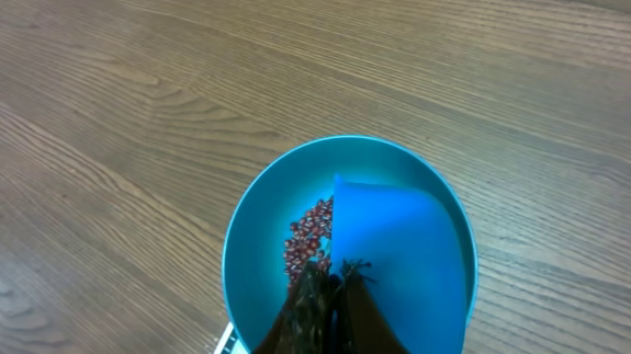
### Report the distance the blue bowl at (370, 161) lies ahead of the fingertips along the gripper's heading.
7.0 inches

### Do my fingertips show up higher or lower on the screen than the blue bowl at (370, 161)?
Lower

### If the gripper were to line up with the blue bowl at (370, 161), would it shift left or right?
Right

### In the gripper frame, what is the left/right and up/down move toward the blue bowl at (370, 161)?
Right 0.9 inches; down 1.9 inches

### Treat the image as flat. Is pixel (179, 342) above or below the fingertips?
Below

